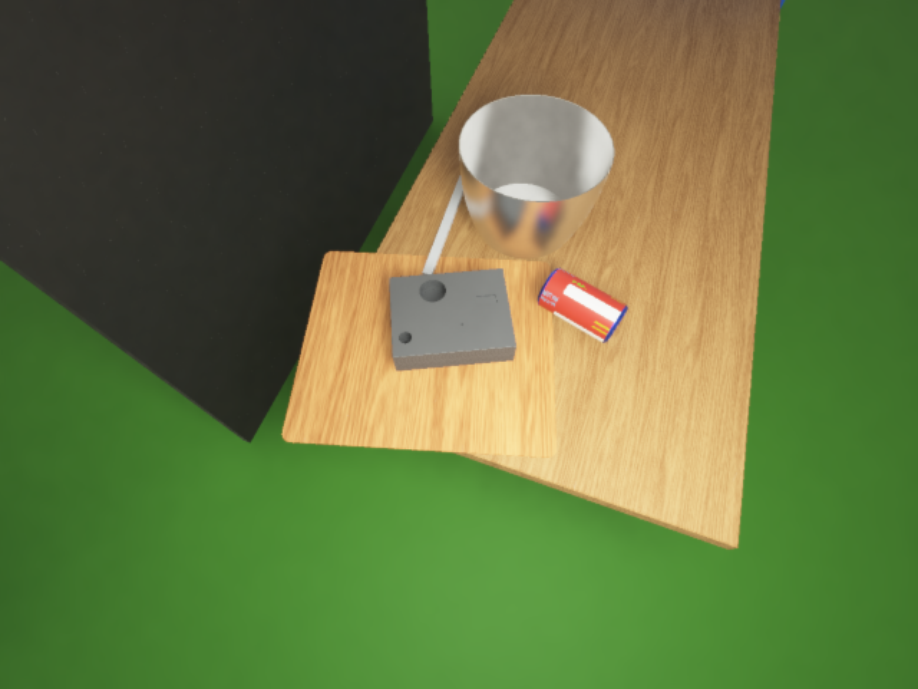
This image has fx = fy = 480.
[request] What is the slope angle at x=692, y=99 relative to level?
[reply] 0 degrees
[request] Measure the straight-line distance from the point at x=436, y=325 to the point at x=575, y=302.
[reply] 206 mm
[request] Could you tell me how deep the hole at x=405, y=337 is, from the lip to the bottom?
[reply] 30 mm
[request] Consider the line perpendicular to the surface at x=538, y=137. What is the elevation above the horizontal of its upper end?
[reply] 9 degrees
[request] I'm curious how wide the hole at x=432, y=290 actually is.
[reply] 41 mm
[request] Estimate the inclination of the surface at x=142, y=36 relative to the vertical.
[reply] 0 degrees
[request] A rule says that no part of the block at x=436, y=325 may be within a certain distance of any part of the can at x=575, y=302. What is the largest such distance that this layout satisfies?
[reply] 47 mm
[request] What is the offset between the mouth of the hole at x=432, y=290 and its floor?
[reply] 30 mm
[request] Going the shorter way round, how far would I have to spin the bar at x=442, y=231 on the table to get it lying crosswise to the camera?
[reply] 74 degrees
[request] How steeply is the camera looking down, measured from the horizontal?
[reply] 62 degrees
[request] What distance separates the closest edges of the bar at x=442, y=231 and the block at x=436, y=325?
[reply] 25 mm
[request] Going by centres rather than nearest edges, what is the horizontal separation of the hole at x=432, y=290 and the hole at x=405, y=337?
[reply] 89 mm
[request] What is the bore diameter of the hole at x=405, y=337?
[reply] 19 mm
